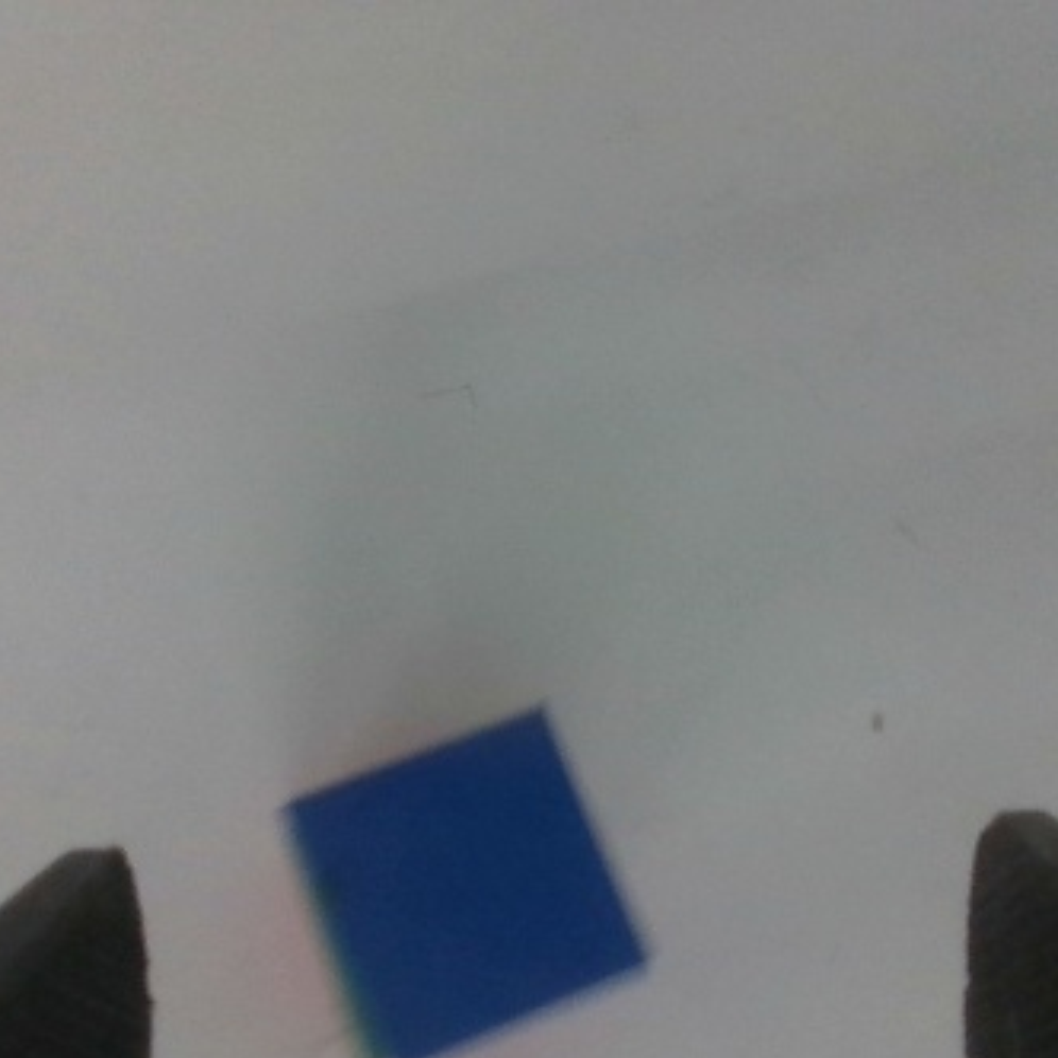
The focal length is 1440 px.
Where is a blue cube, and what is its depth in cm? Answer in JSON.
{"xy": [463, 884], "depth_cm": 26.8}
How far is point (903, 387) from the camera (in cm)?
45.7
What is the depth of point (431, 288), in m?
0.448
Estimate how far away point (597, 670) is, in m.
0.411
